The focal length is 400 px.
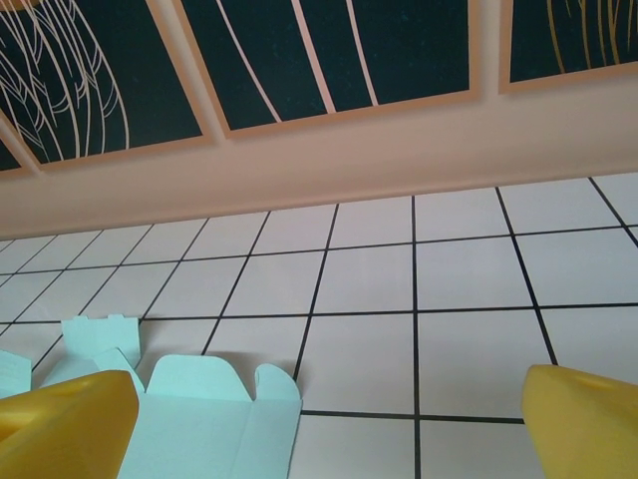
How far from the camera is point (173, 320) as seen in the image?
0.426 meters

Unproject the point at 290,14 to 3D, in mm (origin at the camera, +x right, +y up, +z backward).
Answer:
(-31, 255, -435)

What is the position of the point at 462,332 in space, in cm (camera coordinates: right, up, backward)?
(12.0, -7.4, -32.7)

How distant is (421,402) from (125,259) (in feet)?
1.468

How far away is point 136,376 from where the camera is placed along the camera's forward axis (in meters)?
0.366

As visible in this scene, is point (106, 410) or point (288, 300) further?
point (288, 300)

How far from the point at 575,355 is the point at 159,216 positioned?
59.9 centimetres

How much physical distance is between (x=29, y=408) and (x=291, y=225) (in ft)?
1.488

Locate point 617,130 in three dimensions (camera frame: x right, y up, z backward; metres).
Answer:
(0.339, 0.129, -0.442)

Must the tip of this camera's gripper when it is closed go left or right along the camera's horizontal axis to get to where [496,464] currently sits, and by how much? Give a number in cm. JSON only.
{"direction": "right", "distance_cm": 11.0}

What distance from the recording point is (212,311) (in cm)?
42.2

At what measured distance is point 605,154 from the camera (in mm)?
458

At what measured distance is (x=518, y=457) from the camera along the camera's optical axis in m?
0.245

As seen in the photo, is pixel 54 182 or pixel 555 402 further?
pixel 54 182

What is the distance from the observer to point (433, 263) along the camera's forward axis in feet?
1.313

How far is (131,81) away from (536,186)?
1.743 ft

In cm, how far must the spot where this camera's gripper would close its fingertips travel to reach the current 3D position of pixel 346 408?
22.6

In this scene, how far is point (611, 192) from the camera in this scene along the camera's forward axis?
16.58 inches

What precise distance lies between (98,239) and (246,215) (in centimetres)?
25.6

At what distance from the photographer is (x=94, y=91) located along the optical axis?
539mm

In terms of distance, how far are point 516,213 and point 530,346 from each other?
180mm

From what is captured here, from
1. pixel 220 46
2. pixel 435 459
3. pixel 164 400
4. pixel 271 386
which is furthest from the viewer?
pixel 220 46

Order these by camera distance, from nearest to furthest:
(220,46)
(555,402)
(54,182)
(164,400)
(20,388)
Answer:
(555,402) → (164,400) → (20,388) → (220,46) → (54,182)

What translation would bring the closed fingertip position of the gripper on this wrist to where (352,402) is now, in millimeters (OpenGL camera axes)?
(24, -87, -208)

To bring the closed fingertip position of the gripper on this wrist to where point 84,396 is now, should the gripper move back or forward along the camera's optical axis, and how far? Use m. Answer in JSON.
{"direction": "back", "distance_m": 0.017}

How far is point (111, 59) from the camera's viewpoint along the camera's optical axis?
506 mm

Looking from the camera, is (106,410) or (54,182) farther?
(54,182)
